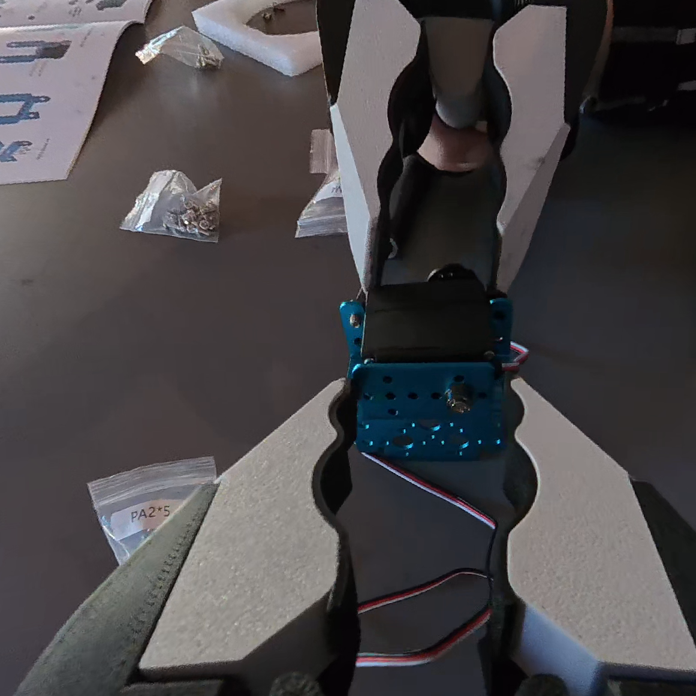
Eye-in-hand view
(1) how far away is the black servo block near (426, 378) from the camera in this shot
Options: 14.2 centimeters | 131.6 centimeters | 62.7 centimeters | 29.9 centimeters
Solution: 14.2 centimeters
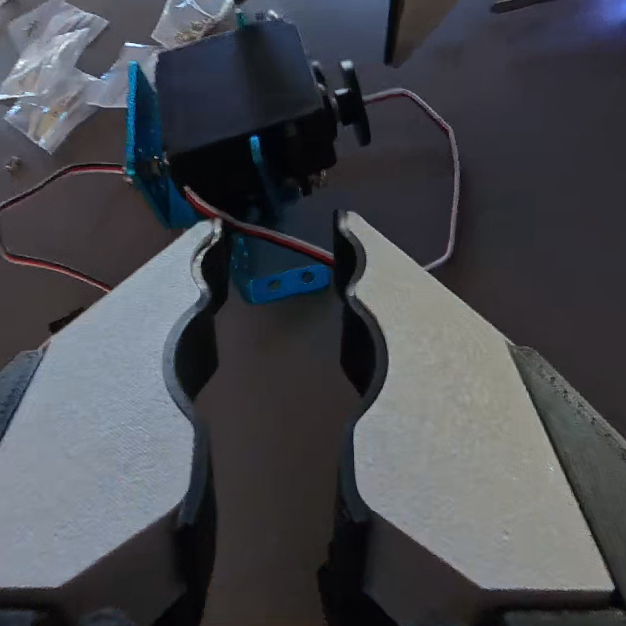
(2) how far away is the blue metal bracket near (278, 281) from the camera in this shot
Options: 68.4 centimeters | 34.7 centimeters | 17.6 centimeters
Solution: 17.6 centimeters
